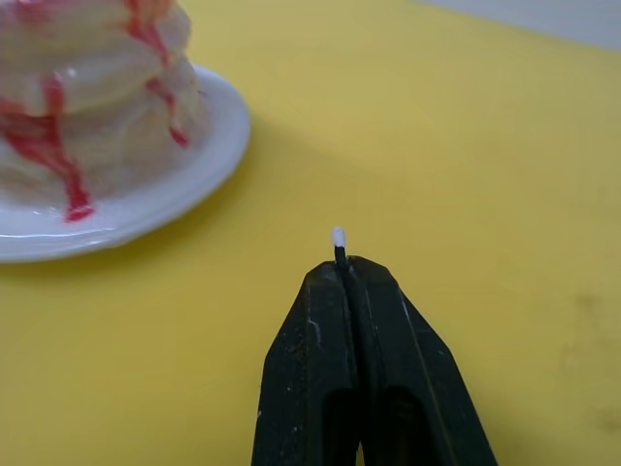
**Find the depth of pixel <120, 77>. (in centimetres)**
~10.0 centimetres

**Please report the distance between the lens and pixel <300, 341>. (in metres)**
~0.067 metres

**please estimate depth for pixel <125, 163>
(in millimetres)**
~117 millimetres

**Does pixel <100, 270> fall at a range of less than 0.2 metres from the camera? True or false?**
true

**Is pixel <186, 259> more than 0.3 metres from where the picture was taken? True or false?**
false

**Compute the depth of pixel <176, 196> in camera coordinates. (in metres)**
~0.123 metres

